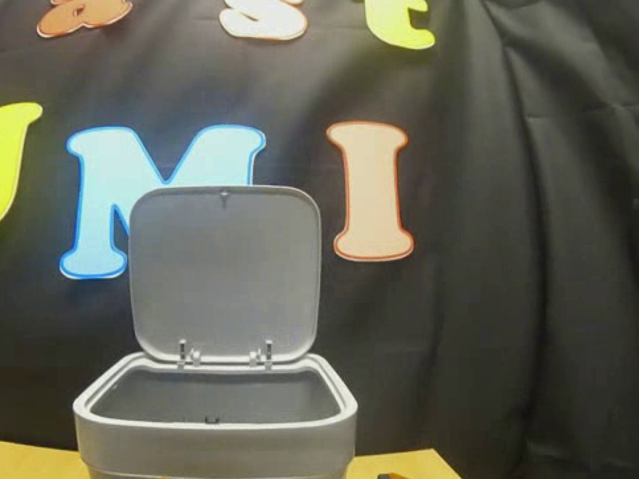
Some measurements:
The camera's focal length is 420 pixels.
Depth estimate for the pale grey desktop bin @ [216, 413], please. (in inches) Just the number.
17.3
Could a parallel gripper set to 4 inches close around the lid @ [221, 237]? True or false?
False
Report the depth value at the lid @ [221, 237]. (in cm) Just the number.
41.4
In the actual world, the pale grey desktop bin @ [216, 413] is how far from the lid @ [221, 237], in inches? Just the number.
8.3
